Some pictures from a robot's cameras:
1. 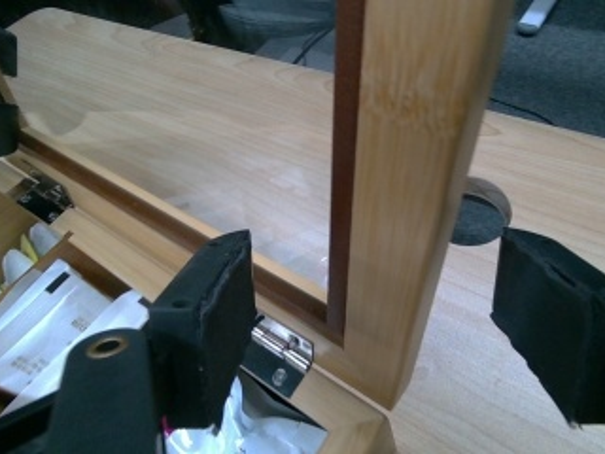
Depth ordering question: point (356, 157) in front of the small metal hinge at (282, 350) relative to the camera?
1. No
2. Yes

2

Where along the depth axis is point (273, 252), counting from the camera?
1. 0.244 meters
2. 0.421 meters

1

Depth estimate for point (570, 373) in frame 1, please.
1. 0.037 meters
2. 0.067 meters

2

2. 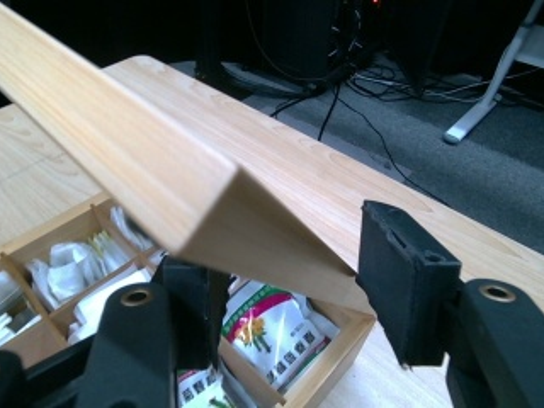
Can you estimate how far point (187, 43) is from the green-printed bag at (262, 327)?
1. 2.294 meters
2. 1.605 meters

2

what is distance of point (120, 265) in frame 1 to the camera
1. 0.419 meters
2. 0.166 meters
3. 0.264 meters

2

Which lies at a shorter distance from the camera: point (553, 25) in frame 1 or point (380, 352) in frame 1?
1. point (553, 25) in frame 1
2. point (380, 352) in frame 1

2

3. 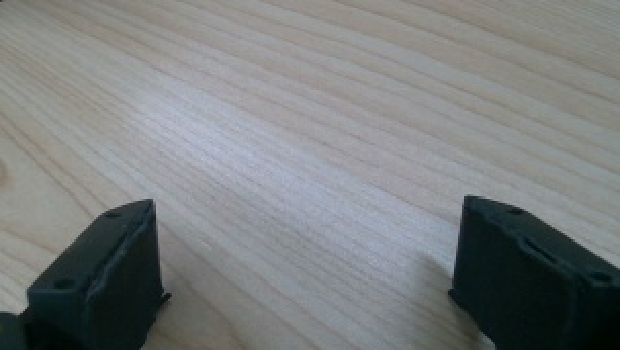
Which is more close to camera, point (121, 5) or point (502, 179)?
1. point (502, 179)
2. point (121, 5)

1

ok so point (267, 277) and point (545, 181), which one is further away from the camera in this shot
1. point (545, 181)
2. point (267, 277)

1

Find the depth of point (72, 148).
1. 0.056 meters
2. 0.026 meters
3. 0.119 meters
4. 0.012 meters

3

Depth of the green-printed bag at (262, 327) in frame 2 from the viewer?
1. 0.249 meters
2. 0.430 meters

1

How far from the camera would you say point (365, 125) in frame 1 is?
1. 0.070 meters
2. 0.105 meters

1

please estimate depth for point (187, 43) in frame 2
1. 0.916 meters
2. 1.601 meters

2

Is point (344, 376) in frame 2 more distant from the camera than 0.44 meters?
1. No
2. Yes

1

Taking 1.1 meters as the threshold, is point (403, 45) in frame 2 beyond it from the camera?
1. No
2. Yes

2

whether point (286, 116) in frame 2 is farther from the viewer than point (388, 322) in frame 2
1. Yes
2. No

1

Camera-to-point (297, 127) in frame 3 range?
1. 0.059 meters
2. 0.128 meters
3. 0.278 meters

2

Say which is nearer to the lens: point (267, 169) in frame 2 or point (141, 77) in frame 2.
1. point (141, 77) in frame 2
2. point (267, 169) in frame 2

2

